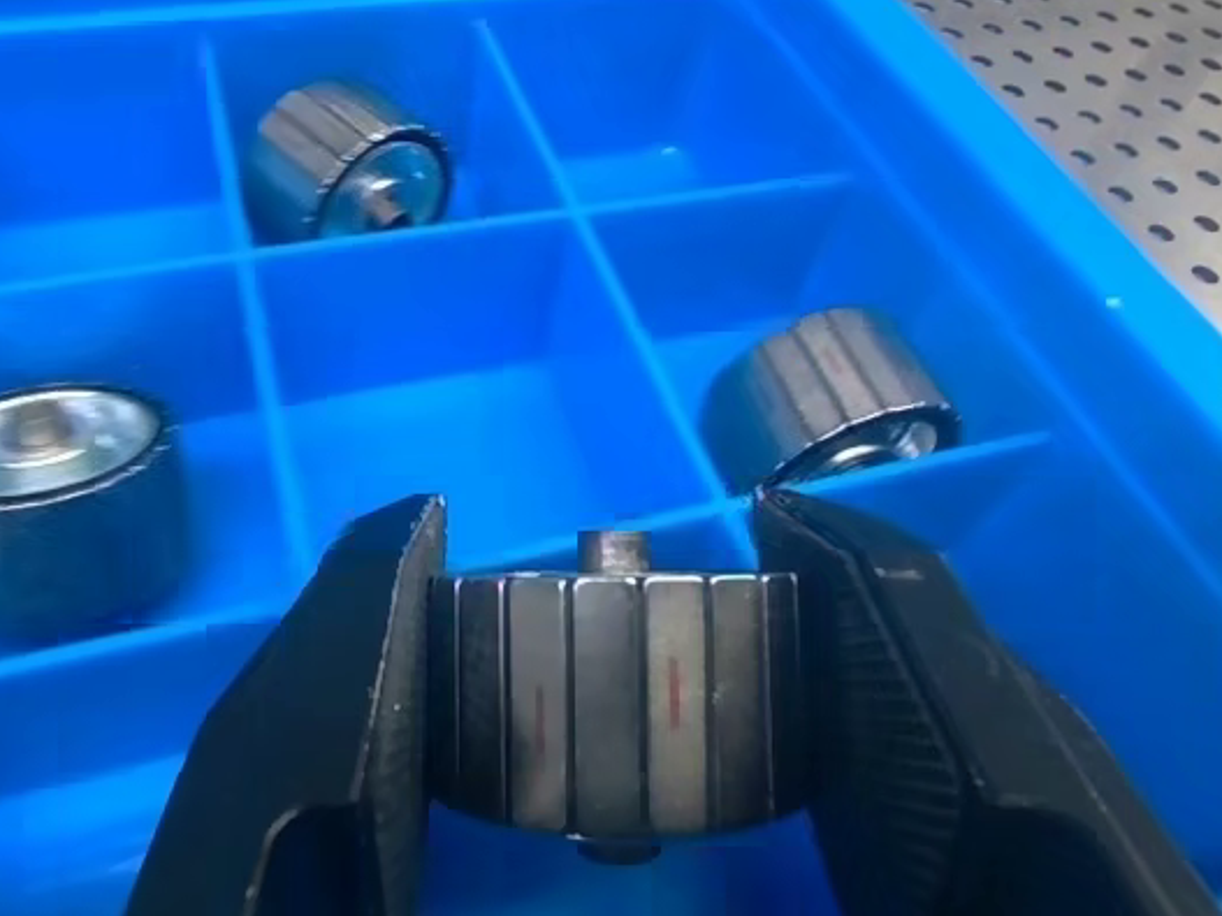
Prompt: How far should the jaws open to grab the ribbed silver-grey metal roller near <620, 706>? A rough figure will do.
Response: 3 cm.

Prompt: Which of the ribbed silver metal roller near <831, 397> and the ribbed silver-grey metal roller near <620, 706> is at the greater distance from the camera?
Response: The ribbed silver metal roller.

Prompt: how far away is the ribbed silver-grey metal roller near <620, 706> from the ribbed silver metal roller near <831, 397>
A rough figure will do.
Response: 7 cm.

